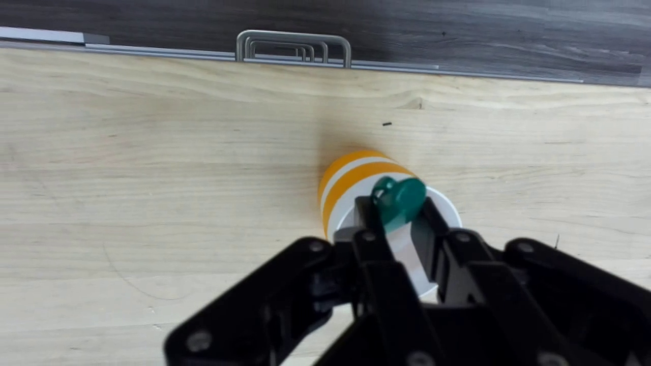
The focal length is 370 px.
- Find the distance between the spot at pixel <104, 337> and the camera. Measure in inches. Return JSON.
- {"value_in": 11.0}
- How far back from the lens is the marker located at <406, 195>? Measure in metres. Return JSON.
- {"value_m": 0.149}
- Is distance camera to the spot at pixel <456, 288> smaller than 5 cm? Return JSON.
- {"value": false}
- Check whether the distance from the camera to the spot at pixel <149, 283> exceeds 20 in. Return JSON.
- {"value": false}
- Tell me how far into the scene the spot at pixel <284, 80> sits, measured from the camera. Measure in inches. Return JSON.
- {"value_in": 9.4}
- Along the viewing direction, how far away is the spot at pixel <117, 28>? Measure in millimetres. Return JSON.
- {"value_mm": 981}
